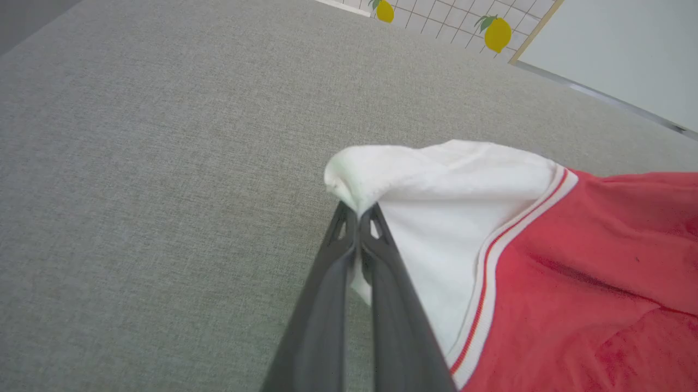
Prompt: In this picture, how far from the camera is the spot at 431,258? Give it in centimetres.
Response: 14.6 cm

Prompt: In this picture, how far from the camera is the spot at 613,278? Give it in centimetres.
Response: 17.5 cm

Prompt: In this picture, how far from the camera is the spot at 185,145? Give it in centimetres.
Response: 18.2 cm

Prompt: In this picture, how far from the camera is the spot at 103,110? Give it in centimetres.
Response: 18.5 cm

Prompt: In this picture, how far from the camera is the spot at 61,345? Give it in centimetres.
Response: 11.9 cm

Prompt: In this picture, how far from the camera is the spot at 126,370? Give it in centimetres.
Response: 12.1 cm

